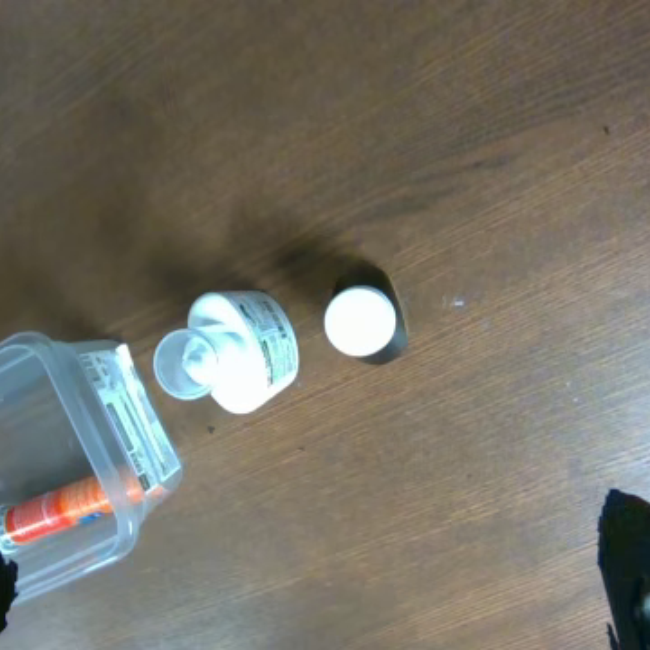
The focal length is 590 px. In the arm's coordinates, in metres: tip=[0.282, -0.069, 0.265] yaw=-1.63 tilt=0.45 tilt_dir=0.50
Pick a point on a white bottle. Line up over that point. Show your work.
White bottle: pixel (228, 360)
Going straight down, the gripper lands at: (385, 358)
Gap right in the picture: about -0.065 m
Gap up in the picture: about 0.009 m
Picture right, in the arm's axes = (cos(yaw), sin(yaw)) = (cos(-1.63), sin(-1.63)) = (-0.059, -0.998)
Picture up, in the arm's axes = (-sin(yaw), cos(yaw)) = (0.998, -0.059)
Move = gap right * picture right + gap up * picture up = -0.065 * (-0.059, -0.998) + 0.009 * (0.998, -0.059) = (0.013, 0.064) m
New position = tip + move = (0.282, -0.069) + (0.013, 0.064) = (0.295, -0.005) m
Length of the move = sqrt(0.013^2 + 0.064^2) = 0.065 m
Lined up before moving (within 0.02 m)? 0.065 >= 0.02, so no
